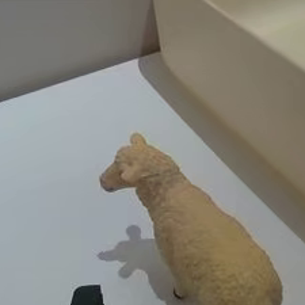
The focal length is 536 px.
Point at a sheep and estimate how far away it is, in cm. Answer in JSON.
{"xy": [208, 263], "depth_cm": 19.3}
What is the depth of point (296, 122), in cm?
24.5
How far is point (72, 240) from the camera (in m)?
0.264
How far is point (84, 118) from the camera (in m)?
0.334
